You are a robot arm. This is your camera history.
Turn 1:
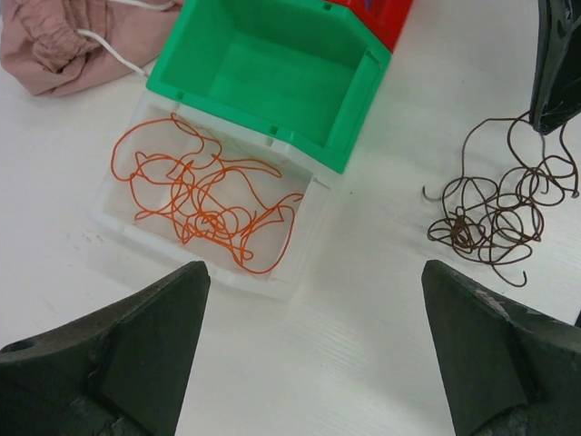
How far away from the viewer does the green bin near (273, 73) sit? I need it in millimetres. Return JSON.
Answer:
{"value_mm": 401}
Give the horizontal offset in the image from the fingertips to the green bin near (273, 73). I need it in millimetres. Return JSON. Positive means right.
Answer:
{"right_mm": -43}
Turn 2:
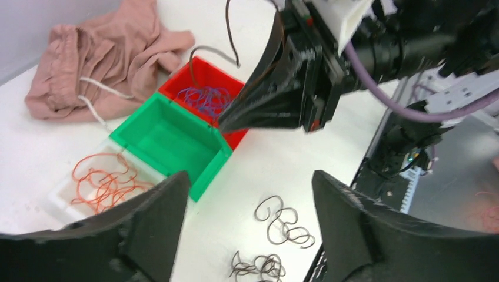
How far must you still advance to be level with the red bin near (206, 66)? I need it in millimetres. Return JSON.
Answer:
{"value_mm": 378}
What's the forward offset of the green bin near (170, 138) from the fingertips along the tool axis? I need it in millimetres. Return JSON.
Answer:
{"value_mm": 257}
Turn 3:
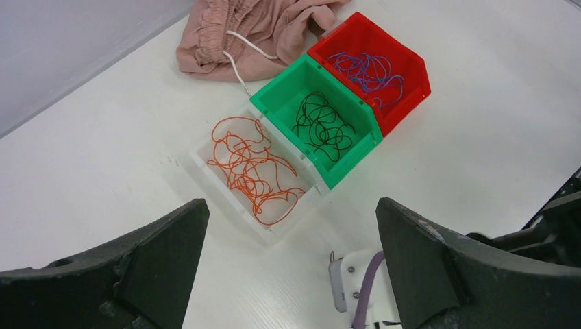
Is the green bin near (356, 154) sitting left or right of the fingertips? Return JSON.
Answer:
{"value": "right"}
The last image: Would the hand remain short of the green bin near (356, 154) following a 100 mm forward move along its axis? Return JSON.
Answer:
{"value": true}
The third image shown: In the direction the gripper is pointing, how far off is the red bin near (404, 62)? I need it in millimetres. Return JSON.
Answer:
{"value_mm": 351}
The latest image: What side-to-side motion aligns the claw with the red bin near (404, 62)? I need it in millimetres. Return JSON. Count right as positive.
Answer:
{"right_mm": 181}
